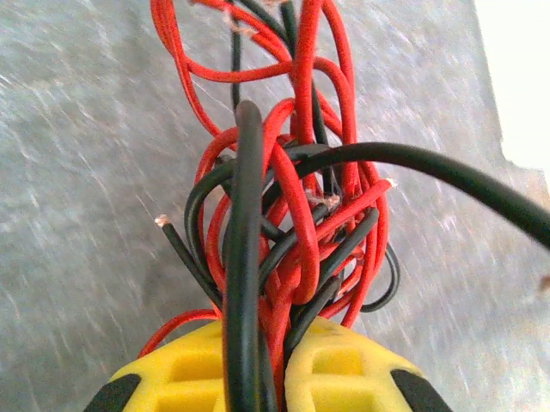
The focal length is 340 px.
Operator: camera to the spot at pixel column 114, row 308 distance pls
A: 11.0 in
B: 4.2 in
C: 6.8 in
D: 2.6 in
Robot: B
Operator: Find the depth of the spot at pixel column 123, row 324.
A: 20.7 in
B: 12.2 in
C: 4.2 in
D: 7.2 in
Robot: C
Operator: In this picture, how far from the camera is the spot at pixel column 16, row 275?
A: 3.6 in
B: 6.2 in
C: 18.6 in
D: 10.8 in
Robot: A
